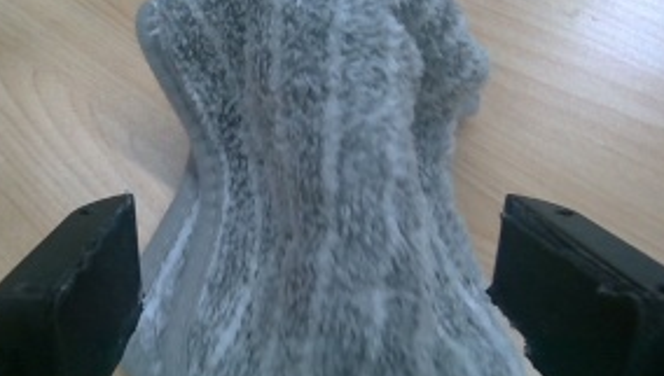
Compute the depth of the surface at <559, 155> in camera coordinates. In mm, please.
206

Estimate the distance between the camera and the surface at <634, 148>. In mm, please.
211

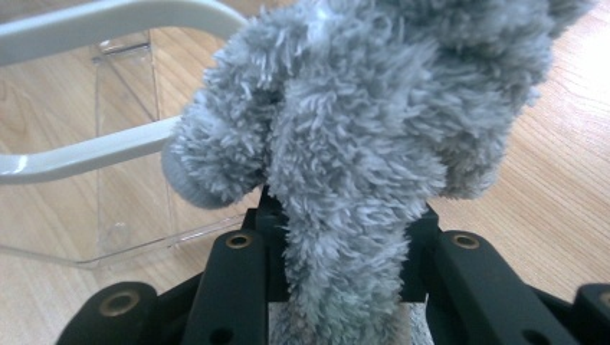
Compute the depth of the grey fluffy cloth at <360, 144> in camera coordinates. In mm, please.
65

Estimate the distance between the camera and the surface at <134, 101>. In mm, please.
214

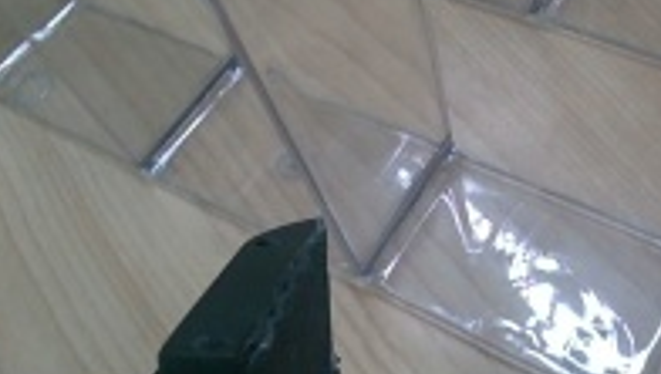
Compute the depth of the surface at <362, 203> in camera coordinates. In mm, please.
207

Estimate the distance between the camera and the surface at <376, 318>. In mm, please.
188

